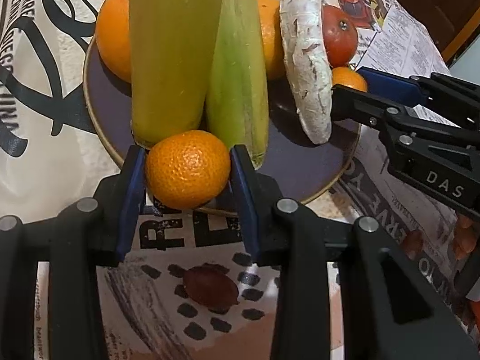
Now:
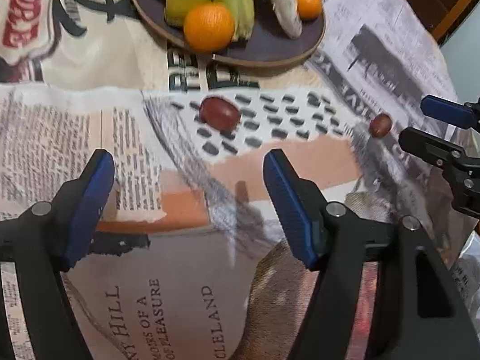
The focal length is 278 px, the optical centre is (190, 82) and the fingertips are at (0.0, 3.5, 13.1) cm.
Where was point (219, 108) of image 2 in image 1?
[209, 281]
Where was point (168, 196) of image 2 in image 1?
out of view
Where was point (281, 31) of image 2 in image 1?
[305, 140]
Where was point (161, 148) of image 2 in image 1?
[131, 330]
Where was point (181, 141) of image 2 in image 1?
[156, 322]
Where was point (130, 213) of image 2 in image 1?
out of view
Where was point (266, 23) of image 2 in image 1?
[284, 128]
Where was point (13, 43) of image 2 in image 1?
out of view
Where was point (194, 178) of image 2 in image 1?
out of view
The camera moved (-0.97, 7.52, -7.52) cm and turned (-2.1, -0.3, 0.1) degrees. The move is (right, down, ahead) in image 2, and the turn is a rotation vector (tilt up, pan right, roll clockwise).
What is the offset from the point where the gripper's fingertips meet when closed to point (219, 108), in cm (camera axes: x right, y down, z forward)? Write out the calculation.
In image 1: (209, 281)
Lens distortion: too large to triangulate
Estimated depth ≈ 18.1 cm
Right of the camera = (x - centre x) × depth / focal length = (219 - 190) × 18.1 / 278 = 1.9 cm
Down from the camera = (y - centre y) × depth / focal length = (108 - 82) × 18.1 / 278 = 1.7 cm
Offset = (right, down, depth) - fingertips = (1.9, 1.7, 18.1) - (0.0, 3.5, 13.1) = (1.9, -1.8, 5.0) cm
Would the fingertips close on that exact spot? no
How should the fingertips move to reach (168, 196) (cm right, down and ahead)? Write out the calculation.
In image 1: out of view, so can't triangulate
Estimated depth ≈ 15.2 cm
Right of the camera ≈ -1.3 cm
Down from the camera ≈ 6.6 cm
Offset = (right, down, depth) - fingertips = (-1.3, 6.6, 15.2) - (0.0, 3.5, 13.1) = (-1.3, 3.1, 2.1) cm
Would the fingertips close on that exact spot? no
